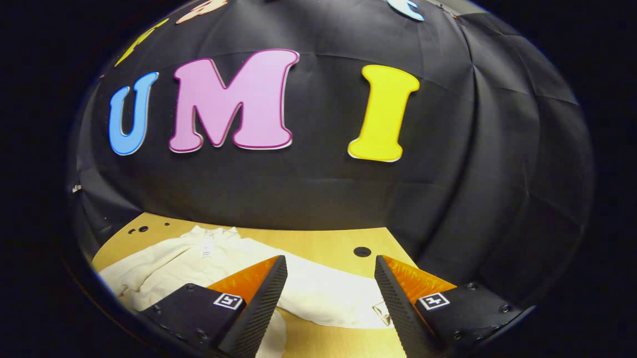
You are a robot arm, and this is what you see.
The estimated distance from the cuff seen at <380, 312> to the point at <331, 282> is 155mm.
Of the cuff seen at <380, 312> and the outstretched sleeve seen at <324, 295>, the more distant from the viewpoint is the outstretched sleeve.
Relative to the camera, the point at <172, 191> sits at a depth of 493mm.
